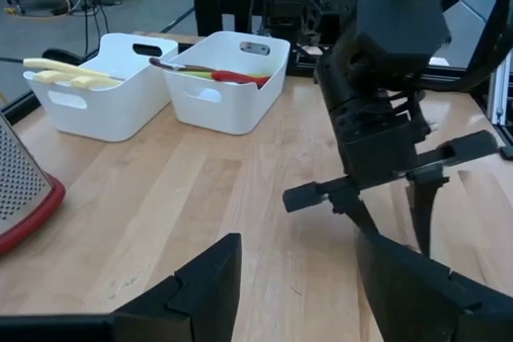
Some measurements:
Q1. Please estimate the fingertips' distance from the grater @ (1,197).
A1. 11.9 inches

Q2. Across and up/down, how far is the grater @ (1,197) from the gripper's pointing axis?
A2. left 9.6 inches, down 2.1 inches

